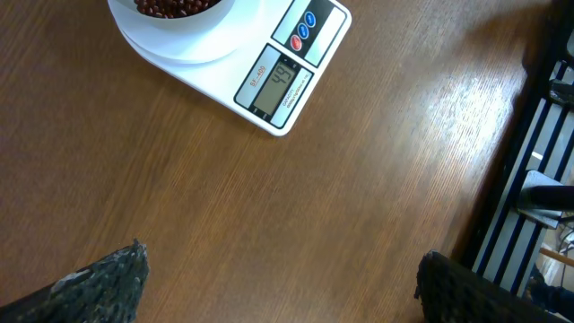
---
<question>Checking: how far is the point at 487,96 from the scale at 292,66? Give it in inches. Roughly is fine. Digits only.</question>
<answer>9</answer>
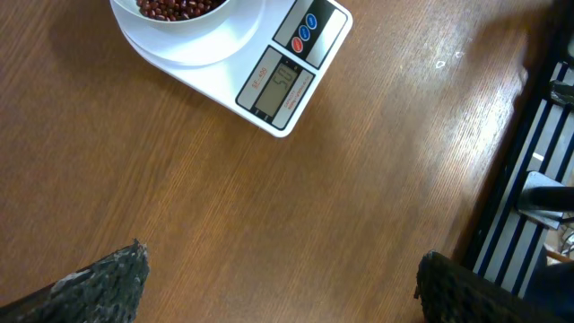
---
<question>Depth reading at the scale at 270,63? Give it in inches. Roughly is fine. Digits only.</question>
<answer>11</answer>
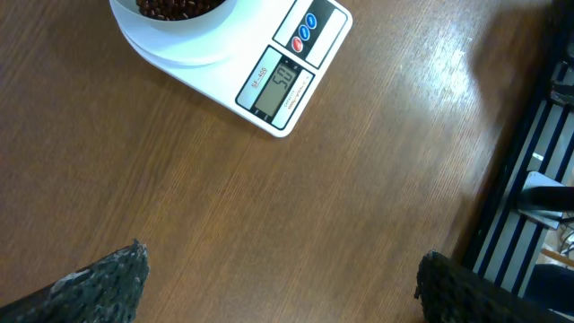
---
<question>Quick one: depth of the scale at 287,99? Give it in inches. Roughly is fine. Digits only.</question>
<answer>11</answer>
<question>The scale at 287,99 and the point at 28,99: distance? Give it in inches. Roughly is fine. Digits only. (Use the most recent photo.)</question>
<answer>10</answer>
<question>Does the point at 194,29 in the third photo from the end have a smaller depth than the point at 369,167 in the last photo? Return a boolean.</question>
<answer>true</answer>
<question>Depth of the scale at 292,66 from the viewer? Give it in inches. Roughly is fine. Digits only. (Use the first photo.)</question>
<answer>11</answer>
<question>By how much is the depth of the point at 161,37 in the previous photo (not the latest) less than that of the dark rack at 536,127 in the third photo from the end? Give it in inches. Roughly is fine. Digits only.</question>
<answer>2</answer>
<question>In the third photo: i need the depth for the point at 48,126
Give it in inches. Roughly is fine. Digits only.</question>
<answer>11</answer>
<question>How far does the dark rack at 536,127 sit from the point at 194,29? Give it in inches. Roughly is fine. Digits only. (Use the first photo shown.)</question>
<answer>14</answer>
